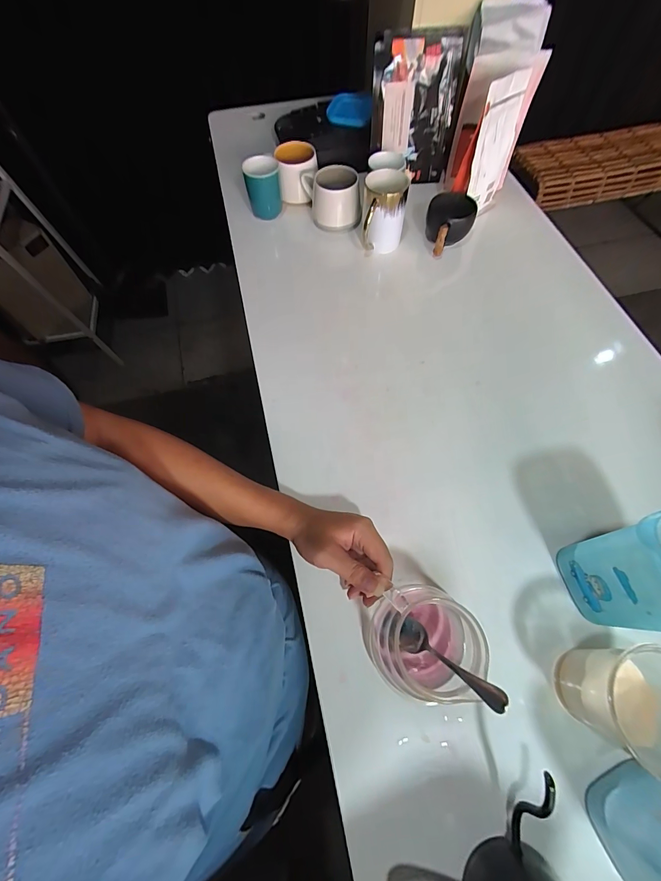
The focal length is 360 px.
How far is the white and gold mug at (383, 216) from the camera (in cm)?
61.2
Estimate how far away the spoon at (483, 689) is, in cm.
32.0
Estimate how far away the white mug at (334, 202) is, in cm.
65.5
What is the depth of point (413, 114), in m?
0.618
